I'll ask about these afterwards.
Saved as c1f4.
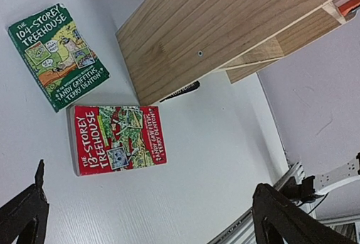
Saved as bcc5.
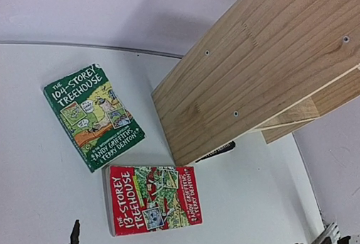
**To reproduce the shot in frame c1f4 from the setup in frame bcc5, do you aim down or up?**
down

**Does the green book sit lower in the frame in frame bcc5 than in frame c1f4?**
yes

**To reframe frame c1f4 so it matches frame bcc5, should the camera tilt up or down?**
up

